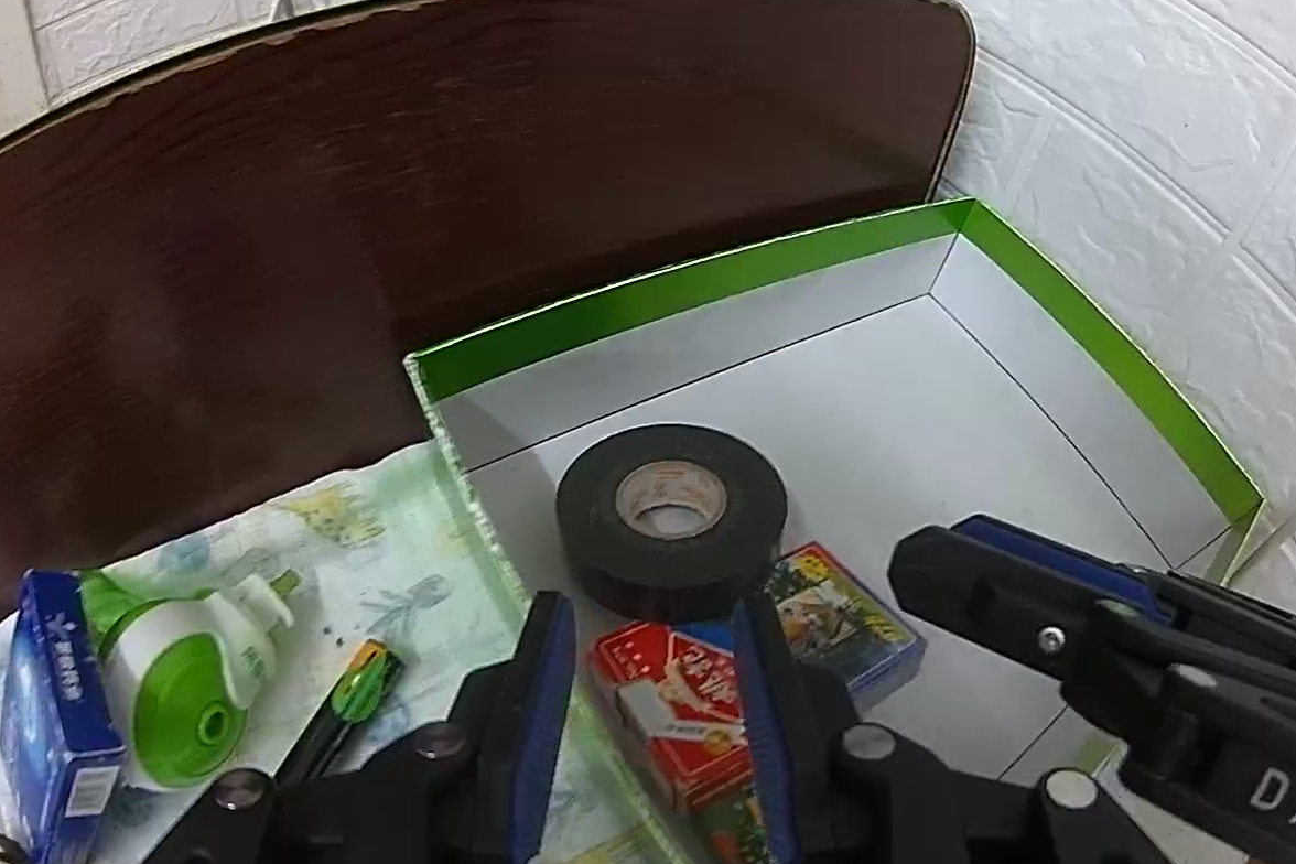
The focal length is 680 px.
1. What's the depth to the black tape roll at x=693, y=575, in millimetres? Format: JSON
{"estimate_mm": 191}
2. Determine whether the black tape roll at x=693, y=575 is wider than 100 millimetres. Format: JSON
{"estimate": false}
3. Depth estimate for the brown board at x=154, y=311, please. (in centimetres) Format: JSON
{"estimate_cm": 13}
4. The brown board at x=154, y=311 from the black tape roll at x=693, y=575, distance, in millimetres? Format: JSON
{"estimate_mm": 166}
